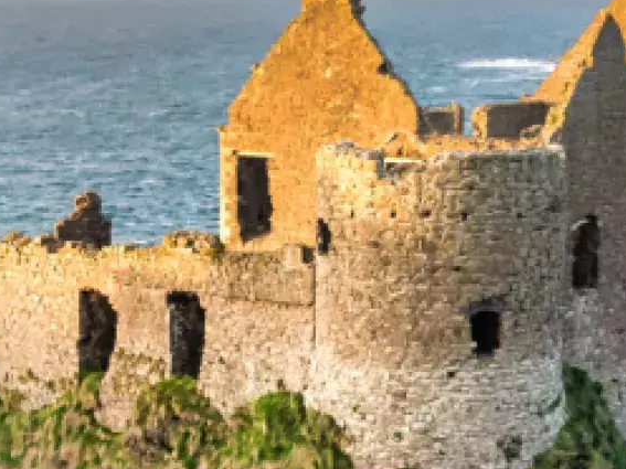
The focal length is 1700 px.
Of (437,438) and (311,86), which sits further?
(311,86)

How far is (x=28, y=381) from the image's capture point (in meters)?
38.9

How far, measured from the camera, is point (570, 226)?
118ft

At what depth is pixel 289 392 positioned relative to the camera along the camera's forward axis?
3466cm

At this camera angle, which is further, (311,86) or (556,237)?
(311,86)

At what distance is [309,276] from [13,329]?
8.47 m

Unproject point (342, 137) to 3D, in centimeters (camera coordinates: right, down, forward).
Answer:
(68, -221, 3872)

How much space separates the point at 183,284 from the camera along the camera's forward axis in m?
36.3

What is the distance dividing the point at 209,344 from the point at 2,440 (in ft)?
18.7

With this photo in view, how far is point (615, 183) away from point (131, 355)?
11.1m

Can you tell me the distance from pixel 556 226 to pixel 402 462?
5344mm

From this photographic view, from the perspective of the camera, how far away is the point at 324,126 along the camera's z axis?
3935 centimetres

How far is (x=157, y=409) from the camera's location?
36.2 meters

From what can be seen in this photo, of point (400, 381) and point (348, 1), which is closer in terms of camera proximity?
point (400, 381)

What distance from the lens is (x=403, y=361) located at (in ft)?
104

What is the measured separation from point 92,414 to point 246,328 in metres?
4.58

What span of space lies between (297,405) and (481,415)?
161 inches

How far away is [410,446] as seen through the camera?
31966 millimetres

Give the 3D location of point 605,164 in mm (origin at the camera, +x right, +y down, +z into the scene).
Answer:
(6163, -1465, 35789)

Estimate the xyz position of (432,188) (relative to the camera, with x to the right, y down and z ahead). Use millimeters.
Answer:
(2170, -843, 30922)

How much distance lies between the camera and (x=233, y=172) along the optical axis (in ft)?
135
